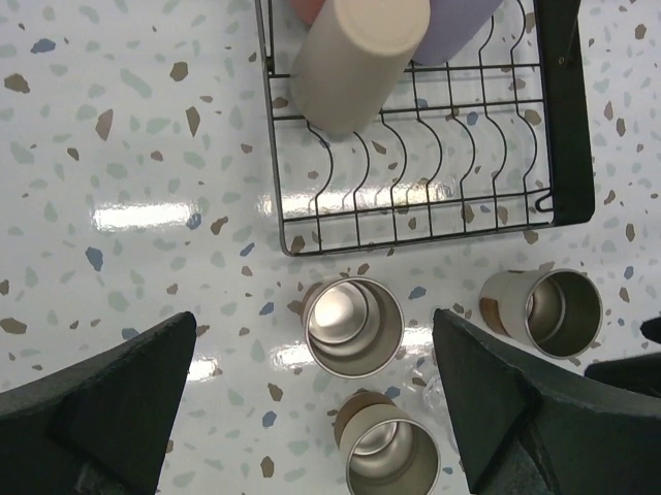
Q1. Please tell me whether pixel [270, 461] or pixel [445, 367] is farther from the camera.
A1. pixel [270, 461]

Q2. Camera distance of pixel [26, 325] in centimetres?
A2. 33.6

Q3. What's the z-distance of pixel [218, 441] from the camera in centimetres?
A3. 36.6

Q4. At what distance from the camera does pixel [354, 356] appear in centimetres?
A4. 34.9

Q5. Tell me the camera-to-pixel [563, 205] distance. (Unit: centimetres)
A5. 39.6

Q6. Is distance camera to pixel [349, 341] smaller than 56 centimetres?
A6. Yes.

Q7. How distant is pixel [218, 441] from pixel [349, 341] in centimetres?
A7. 15.1

